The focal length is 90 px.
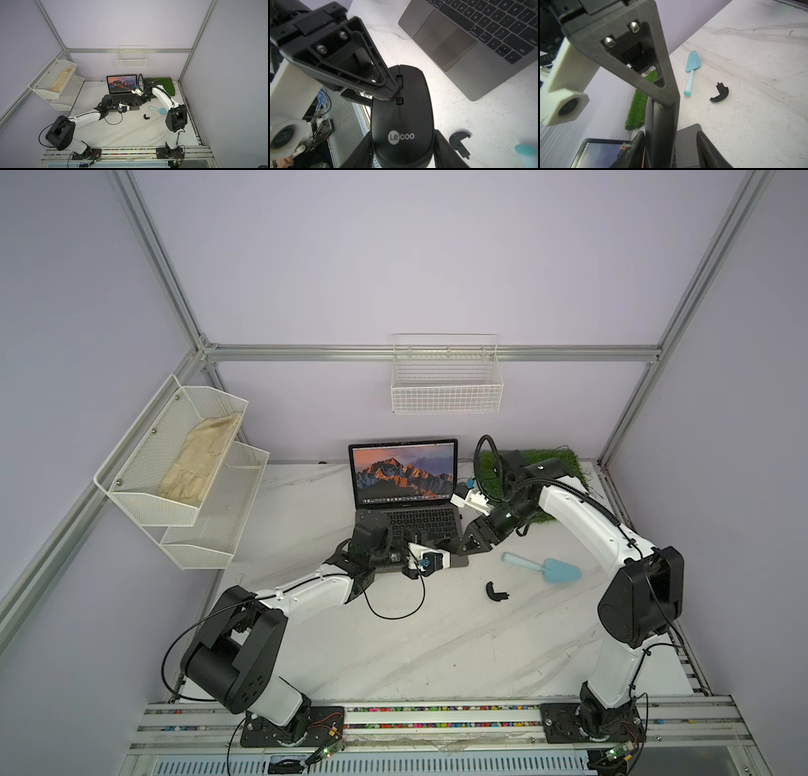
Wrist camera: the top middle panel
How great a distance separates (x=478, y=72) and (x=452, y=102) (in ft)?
0.276

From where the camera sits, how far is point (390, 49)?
0.348m

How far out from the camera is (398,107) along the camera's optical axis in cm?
8.2

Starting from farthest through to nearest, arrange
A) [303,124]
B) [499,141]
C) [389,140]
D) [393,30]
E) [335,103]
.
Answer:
[335,103]
[393,30]
[499,141]
[303,124]
[389,140]

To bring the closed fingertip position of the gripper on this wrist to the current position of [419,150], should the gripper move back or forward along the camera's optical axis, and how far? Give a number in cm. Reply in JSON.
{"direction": "back", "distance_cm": 2.4}

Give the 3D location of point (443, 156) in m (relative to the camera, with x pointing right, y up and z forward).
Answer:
(0.032, -0.053, 0.072)

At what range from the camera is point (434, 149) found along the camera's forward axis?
0.086m

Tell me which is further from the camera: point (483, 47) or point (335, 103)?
point (335, 103)

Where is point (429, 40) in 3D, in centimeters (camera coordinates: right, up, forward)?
(7.4, 10.6, 25.8)

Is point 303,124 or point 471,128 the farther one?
point 471,128

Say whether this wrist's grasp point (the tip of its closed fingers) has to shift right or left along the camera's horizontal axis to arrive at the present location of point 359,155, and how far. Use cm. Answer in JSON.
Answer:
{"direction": "left", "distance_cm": 3.1}

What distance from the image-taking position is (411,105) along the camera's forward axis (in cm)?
8.3

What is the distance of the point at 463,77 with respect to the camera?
0.216 meters

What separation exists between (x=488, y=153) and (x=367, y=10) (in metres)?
0.601

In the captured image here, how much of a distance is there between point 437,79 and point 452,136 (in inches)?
5.36

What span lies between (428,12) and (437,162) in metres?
0.302

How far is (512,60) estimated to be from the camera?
173 millimetres

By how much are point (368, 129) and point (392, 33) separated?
0.391 meters

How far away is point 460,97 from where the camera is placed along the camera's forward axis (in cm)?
22.7

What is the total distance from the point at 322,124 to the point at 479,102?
2.997 ft

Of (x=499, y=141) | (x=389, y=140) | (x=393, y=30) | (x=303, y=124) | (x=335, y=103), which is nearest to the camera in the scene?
(x=389, y=140)

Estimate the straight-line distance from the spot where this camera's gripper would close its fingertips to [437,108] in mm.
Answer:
189

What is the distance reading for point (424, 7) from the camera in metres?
0.265

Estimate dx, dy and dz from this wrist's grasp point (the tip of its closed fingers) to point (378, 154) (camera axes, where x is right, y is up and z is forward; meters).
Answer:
(-0.019, -0.001, -0.023)

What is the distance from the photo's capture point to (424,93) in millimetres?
86

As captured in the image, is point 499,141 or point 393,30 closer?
point 499,141

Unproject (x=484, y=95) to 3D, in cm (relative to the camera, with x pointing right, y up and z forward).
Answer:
(17.2, -2.6, 19.6)
